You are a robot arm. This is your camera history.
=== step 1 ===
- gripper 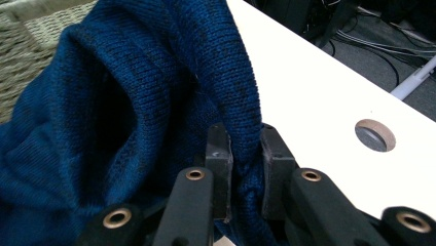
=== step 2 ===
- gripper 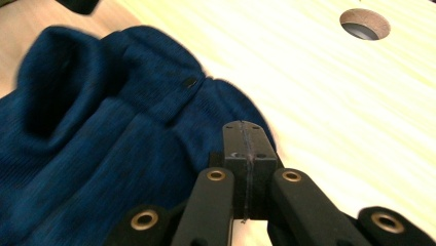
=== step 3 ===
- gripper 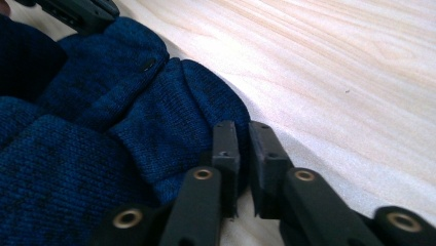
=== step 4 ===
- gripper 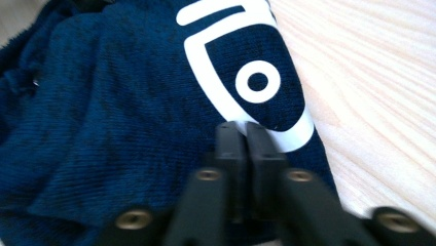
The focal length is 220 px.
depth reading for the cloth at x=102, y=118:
12 centimeters
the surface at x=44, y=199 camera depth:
9 centimeters
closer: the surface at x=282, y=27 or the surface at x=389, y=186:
the surface at x=389, y=186
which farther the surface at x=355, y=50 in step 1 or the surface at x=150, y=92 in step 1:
the surface at x=355, y=50 in step 1
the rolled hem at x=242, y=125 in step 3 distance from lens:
9 centimeters
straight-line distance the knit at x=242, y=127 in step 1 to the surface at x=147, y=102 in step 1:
4 centimeters
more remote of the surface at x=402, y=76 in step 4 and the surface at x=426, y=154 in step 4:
the surface at x=402, y=76 in step 4
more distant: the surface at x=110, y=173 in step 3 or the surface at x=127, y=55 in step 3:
the surface at x=127, y=55 in step 3
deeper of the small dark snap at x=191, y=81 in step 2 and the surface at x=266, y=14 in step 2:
the surface at x=266, y=14 in step 2
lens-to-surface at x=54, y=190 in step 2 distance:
9 centimeters
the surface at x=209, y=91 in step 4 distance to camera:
13 centimeters
